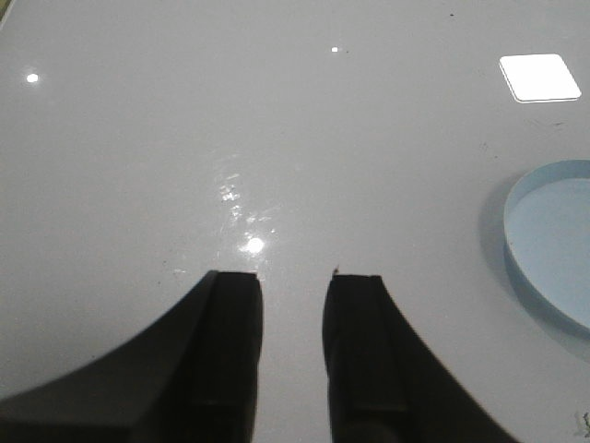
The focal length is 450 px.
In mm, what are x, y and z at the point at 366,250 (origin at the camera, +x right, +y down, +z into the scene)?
(66, 46, 421)

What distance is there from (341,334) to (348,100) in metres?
0.473

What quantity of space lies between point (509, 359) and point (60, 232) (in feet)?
1.358

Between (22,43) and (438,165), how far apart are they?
559mm

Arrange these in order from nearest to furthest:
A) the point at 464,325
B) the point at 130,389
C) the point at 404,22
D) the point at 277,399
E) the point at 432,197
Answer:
the point at 130,389 → the point at 277,399 → the point at 464,325 → the point at 432,197 → the point at 404,22

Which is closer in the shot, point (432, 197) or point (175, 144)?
point (432, 197)

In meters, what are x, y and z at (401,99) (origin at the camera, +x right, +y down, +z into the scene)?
(0.125, -0.120, 0.536)

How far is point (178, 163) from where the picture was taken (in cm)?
48.4

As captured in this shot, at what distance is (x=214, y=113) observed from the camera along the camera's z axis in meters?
0.527

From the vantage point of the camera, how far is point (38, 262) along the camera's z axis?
418 millimetres

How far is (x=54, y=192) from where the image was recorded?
0.465 m

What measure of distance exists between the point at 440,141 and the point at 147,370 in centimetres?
47.1

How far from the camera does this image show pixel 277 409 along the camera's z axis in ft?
1.129

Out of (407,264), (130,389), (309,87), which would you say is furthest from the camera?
(309,87)

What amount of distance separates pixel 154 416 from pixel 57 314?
0.380 metres

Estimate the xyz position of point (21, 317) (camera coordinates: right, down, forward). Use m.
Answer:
(-0.234, 0.099, 0.389)

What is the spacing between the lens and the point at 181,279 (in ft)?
1.334

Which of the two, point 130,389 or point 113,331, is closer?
point 130,389

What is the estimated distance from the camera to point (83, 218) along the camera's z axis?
44.6 centimetres

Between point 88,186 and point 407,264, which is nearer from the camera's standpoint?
point 407,264

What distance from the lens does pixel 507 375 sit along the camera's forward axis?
0.357 m

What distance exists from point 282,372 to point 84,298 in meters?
0.185

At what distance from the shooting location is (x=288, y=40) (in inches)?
23.83
